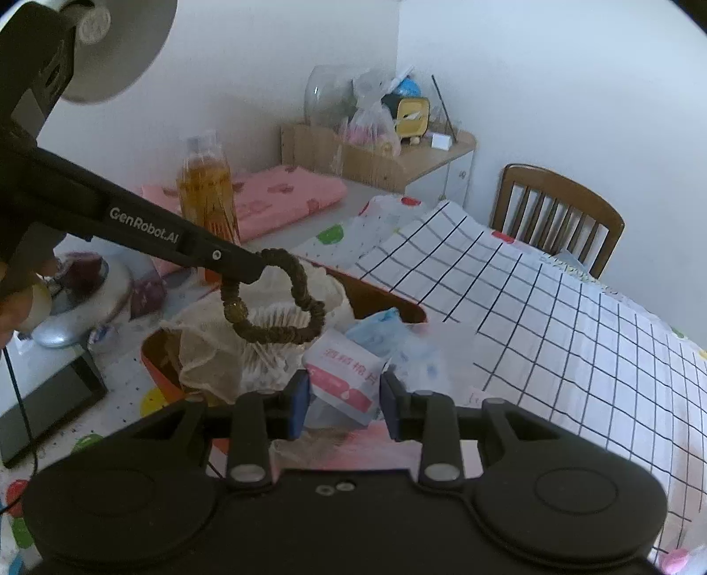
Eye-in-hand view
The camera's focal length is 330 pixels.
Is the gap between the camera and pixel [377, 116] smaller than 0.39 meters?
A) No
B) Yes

A)

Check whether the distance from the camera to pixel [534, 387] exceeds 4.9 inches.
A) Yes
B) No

A)

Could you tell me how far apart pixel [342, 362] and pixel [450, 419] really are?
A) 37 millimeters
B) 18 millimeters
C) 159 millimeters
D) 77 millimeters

D)

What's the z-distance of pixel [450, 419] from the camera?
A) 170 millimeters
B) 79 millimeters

B)

